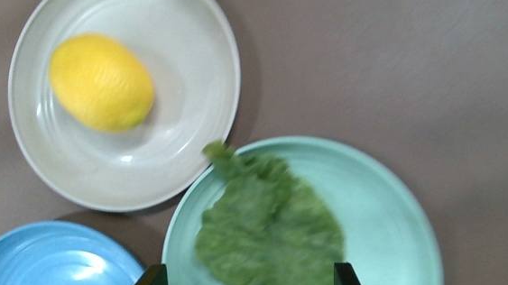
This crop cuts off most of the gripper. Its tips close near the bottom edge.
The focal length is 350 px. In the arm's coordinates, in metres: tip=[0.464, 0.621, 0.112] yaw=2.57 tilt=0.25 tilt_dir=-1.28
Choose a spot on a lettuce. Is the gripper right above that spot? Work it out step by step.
Lettuce: at (270, 238)
Spot straight below the gripper: (281, 233)
Error right in the picture ≈ -0.008 m
Error up in the picture ≈ -0.004 m
Picture right, in the arm's axes = (cos(yaw), sin(yaw)) = (cos(2.57), sin(2.57)) = (-0.841, 0.541)
Picture up, in the arm's axes = (-sin(yaw), cos(yaw)) = (-0.541, -0.841)
Move = error right × picture right + error up × picture up = -0.008 × (-0.841, 0.541) + (-0.004) × (-0.541, -0.841) = (0.009, -0.001) m
Target = tip + move = (0.464, 0.621) + (0.009, -0.001) = (0.473, 0.620) m
Distance to move = √(0.009² + (-0.001)²) = 0.009 m
Lined up (within 0.02 m)? 0.009 < 0.02, so yes
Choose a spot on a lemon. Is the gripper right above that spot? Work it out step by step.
Lemon: at (100, 81)
Spot straight below the gripper: (281, 233)
Error right in the picture ≈ -0.111 m
Error up in the picture ≈ 0.107 m
Picture right, in the arm's axes = (cos(yaw), sin(yaw)) = (cos(2.57), sin(2.57)) = (-0.841, 0.541)
Picture up, in the arm's axes = (-sin(yaw), cos(yaw)) = (-0.541, -0.841)
Move = error right × picture right + error up × picture up = -0.111 × (-0.841, 0.541) + 0.107 × (-0.541, -0.841) = (0.035, -0.150) m
Target = tip + move = (0.464, 0.621) + (0.035, -0.150) = (0.499, 0.471) m
Distance to move = √(0.035² + (-0.150)²) = 0.154 m
Lined up (within 0.02 m)? 0.154 ≥ 0.02, so no
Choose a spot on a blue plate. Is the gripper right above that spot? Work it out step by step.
Blue plate: at (50, 271)
Spot straight below the gripper: (281, 233)
Error right in the picture ≈ -0.198 m
Error up in the picture ≈ -0.037 m
Picture right, in the arm's axes = (cos(yaw), sin(yaw)) = (cos(2.57), sin(2.57)) = (-0.841, 0.541)
Picture up, in the arm's axes = (-sin(yaw), cos(yaw)) = (-0.541, -0.841)
Move = error right × picture right + error up × picture up = -0.198 × (-0.841, 0.541) + (-0.037) × (-0.541, -0.841) = (0.187, -0.076) m
Target = tip + move = (0.464, 0.621) + (0.187, -0.076) = (0.651, 0.545) m
Distance to move = √(0.187² + (-0.076)²) = 0.202 m
Lined up (within 0.02 m)? 0.202 ≥ 0.02, so no
